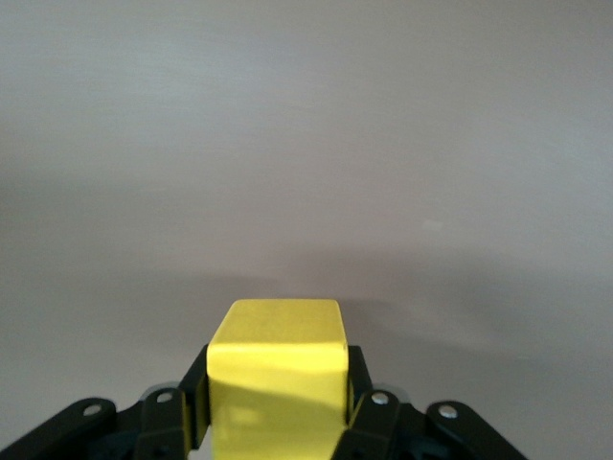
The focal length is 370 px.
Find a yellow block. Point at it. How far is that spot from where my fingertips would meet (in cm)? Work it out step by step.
Where the fingertips would meet: pixel (284, 366), depth ≈ 16.4 cm
Yellow block: pixel (278, 358), depth ≈ 13.5 cm
Ahead = object depth − fingertip depth = 13.5 − 16.4 = -2.9 cm
Right of the fingertips ≈ 0.0 cm
Down from the fingertips ≈ -1.3 cm
Straight-line distance = √(ahead² + right² + down²) = √((-2.9)² + 0.0² + (-1.3)²) = 3.2 cm
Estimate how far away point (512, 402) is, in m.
0.235
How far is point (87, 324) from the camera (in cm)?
24.6
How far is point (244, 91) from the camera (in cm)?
21.8
